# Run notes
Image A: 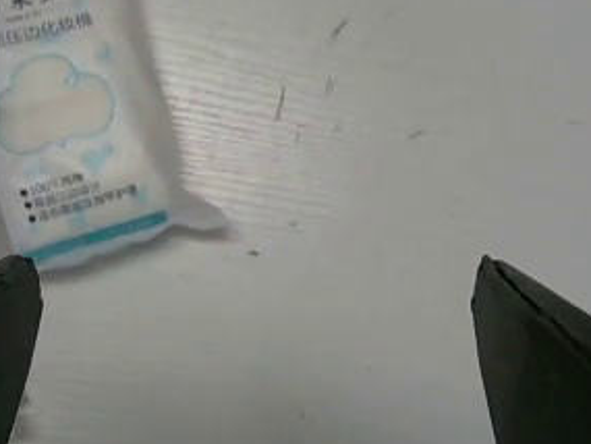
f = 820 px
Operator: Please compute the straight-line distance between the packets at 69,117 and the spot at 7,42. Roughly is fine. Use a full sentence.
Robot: The segment joining the packets at 69,117 and the spot at 7,42 has a length of 4 cm.
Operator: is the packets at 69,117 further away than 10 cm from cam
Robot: Yes.
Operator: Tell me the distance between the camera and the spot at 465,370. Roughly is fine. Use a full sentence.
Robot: Relative to the camera, the spot at 465,370 sits at a depth of 37 cm.
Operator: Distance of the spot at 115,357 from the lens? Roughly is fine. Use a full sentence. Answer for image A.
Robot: The picture puts the spot at 115,357 at a depth of 36 cm.
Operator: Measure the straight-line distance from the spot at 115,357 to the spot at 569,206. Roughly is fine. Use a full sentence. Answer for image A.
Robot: The segment joining the spot at 115,357 and the spot at 569,206 has a length of 22 cm.
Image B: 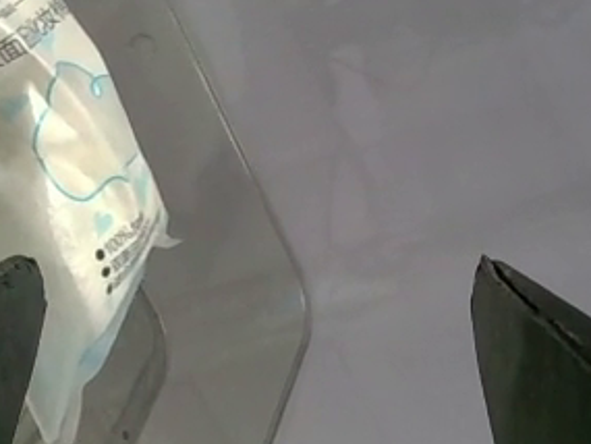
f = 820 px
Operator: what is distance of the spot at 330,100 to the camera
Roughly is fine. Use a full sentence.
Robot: The distance between the lens and the spot at 330,100 is 28 cm.
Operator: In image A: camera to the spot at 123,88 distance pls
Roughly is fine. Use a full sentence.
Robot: In camera coordinates, the spot at 123,88 has a depth of 32 cm.
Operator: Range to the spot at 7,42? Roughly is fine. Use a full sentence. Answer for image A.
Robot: The distance from the camera to the spot at 7,42 is 32 cm.
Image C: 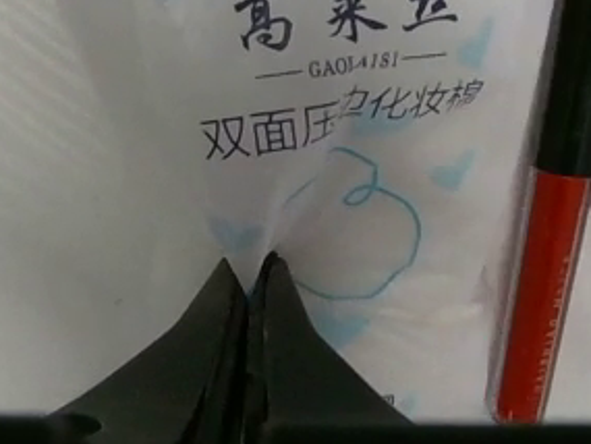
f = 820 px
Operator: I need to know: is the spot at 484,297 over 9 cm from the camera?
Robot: Yes.
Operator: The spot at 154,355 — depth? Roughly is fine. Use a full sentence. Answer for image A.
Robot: Looking through the camera, the spot at 154,355 is about 36 cm away.
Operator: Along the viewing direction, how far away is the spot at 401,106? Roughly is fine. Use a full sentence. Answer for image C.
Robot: From where the picture was taken, the spot at 401,106 is about 15 cm away.
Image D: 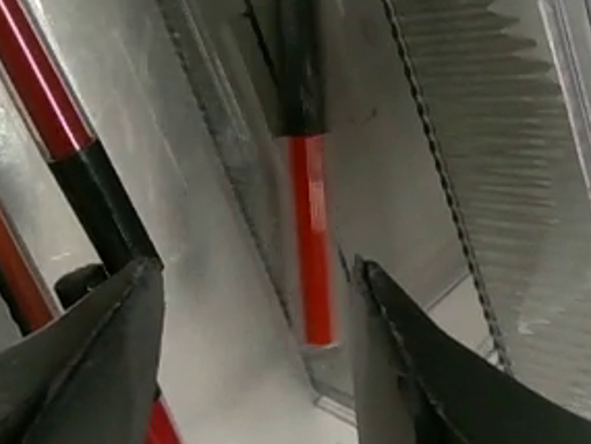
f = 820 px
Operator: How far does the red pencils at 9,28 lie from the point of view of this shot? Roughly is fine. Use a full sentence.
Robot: Relative to the camera, the red pencils at 9,28 sit at a depth of 18 cm.
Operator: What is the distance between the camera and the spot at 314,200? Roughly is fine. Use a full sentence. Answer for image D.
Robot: The estimated depth of the spot at 314,200 from the camera is 25 cm.
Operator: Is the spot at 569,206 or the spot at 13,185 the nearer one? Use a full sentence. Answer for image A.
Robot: Comparing the spot at 569,206 with the spot at 13,185, the nearer to the camera is the spot at 13,185.
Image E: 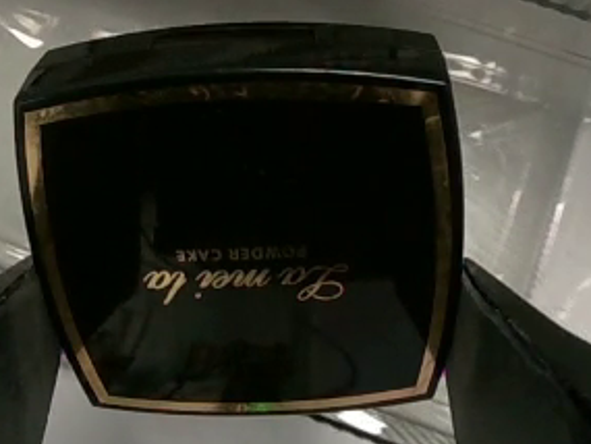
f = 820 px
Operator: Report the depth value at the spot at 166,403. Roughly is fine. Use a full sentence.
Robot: Measured from the camera, the spot at 166,403 is 14 cm away.
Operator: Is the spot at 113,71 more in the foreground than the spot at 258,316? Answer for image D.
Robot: Yes.
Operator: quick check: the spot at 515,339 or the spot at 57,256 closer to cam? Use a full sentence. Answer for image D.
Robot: Between the spot at 515,339 and the spot at 57,256, the lens is nearest to the spot at 515,339.
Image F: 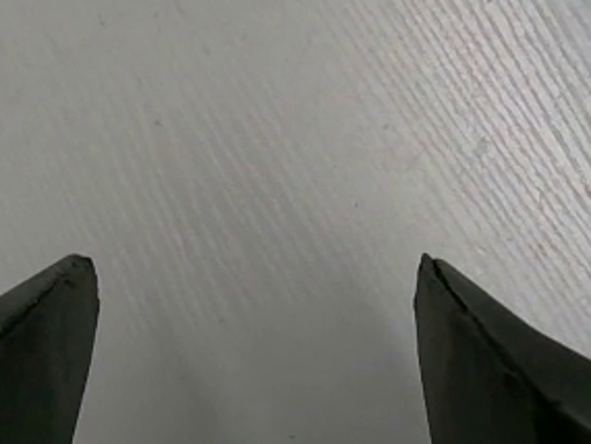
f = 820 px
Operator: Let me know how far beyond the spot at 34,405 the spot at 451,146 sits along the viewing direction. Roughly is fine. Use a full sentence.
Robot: The front-to-back separation from the spot at 34,405 back to the spot at 451,146 is 13 cm.
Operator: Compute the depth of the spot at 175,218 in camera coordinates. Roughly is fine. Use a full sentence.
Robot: Along the camera's viewing axis, the spot at 175,218 is 26 cm out.
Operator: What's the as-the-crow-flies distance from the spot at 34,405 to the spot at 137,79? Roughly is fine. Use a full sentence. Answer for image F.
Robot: The spot at 34,405 and the spot at 137,79 are 16 cm apart.
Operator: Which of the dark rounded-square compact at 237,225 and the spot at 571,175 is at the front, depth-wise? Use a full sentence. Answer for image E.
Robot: Depth-wise, of the dark rounded-square compact at 237,225 and the spot at 571,175, the nearer is the dark rounded-square compact at 237,225.
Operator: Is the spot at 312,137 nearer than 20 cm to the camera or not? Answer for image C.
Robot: Yes.
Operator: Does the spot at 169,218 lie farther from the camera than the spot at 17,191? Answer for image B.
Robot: Yes.
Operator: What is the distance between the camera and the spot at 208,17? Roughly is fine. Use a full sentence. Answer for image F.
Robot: Looking through the camera, the spot at 208,17 is about 25 cm away.
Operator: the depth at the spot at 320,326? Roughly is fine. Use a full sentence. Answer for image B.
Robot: The camera sees the spot at 320,326 at a depth of 31 cm.
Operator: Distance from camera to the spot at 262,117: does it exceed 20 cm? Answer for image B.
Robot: Yes.
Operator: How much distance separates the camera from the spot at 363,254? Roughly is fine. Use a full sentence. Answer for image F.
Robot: Seen from the camera, the spot at 363,254 lies at a depth of 25 cm.
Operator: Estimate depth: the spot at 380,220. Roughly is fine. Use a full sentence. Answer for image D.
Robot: The spot at 380,220 is at a depth of 34 cm.
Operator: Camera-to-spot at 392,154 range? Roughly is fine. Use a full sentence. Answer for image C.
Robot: The spot at 392,154 appears at a camera distance of 16 cm.
